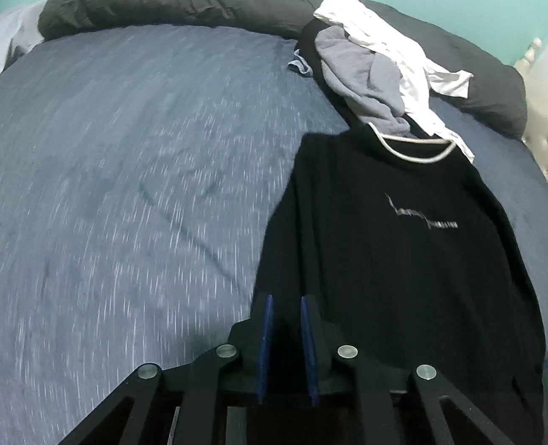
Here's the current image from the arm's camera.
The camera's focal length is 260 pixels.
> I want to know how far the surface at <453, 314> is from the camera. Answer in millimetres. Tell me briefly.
Roughly 206mm from the viewpoint.
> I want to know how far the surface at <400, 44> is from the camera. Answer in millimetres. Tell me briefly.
Roughly 492mm from the viewpoint.
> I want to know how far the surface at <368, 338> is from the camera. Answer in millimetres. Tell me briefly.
Roughly 180mm from the viewpoint.
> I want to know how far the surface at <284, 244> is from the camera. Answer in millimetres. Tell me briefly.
Roughly 221mm from the viewpoint.
